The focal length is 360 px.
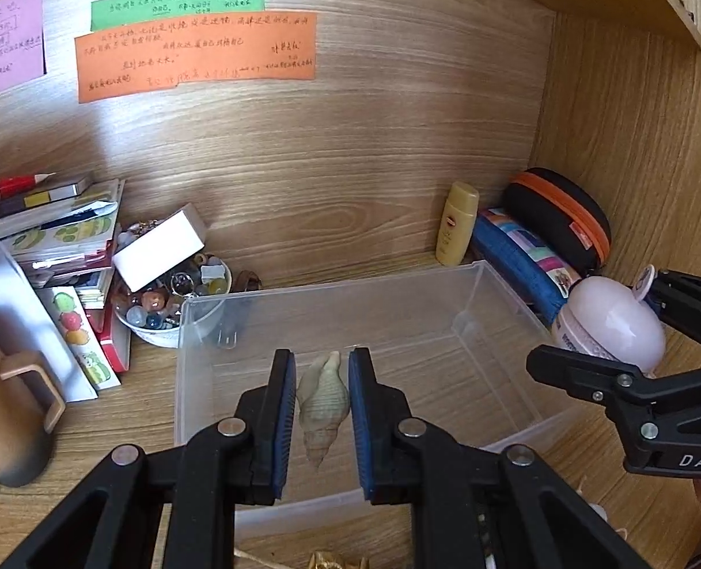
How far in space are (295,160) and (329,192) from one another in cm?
5.3

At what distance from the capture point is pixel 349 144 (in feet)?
1.093

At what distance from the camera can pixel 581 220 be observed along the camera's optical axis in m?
0.326

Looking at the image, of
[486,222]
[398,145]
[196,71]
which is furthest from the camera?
[486,222]

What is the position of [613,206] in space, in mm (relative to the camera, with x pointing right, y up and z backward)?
(317, 88, -331)

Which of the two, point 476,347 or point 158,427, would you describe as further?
point 476,347

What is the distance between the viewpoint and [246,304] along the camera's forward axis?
0.832 feet

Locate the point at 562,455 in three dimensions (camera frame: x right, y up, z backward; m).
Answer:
(0.181, -0.144, -0.234)

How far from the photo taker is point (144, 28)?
7.37 inches

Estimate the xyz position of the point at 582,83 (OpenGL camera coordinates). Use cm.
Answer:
(29.2, 24.0, -31.3)

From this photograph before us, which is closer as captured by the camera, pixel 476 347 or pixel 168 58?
pixel 168 58

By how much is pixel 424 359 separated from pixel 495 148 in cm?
28.7

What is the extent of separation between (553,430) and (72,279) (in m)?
0.347

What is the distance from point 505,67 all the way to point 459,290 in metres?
0.279

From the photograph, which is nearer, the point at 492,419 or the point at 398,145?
the point at 492,419

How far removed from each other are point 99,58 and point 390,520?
40.5 cm

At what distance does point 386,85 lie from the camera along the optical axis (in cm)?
30.8

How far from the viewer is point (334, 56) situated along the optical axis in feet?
0.889

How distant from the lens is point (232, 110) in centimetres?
26.7

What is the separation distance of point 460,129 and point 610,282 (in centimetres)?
29.2

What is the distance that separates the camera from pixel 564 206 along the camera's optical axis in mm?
340

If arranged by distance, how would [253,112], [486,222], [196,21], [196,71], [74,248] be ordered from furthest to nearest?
1. [486,222]
2. [253,112]
3. [196,71]
4. [196,21]
5. [74,248]

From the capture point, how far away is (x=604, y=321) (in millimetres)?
125
